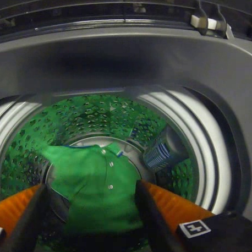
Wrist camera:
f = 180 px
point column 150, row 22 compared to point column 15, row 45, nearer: point column 15, row 45
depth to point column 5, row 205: 9.2 centimetres
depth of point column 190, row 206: 10.6 centimetres
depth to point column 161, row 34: 10.0 centimetres
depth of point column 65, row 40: 9.3 centimetres
